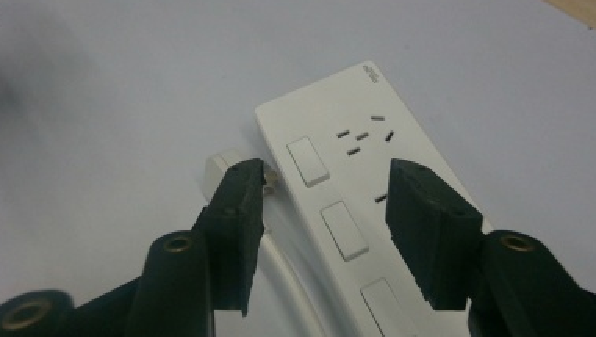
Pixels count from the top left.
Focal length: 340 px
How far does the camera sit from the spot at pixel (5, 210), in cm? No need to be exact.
Approximately 22 cm
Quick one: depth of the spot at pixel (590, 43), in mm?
Approximately 241 mm
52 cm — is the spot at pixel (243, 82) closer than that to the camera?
Yep
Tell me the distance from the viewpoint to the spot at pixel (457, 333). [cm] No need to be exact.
Approximately 15 cm
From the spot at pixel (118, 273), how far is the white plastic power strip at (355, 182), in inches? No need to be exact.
Approximately 6 in
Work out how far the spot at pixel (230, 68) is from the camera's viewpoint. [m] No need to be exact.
Approximately 0.26 m
